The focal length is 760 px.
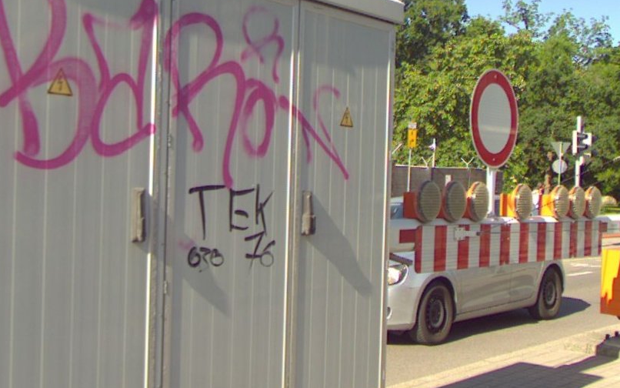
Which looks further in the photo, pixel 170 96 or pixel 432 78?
pixel 432 78

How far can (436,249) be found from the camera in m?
4.40

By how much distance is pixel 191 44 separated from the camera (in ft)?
8.27

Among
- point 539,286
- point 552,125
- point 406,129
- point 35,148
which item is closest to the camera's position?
point 35,148

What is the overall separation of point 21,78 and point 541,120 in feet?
165

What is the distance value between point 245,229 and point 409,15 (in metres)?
1.29

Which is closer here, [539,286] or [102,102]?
[102,102]

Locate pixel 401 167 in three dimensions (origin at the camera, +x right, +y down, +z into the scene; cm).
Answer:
(38, -11, 347)

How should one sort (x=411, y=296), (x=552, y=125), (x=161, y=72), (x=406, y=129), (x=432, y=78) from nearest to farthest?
(x=161, y=72) < (x=406, y=129) < (x=411, y=296) < (x=432, y=78) < (x=552, y=125)

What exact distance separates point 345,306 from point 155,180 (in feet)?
18.5

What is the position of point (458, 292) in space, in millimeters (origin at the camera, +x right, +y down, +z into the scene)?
(1450, 954, 8123)

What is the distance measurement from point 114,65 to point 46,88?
0.79 ft

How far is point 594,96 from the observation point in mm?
50617

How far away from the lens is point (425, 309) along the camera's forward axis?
25.1 feet

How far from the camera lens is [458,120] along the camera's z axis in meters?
34.9

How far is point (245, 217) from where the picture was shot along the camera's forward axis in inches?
108

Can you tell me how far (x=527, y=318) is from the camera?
9651mm

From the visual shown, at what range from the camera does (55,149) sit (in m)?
2.13

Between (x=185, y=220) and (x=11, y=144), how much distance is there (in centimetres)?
68

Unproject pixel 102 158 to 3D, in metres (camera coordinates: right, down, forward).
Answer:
(-0.63, -0.10, 2.26)

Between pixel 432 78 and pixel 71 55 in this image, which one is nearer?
pixel 71 55

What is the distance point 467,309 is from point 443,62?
28.7 meters

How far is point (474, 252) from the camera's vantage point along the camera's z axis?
472 centimetres
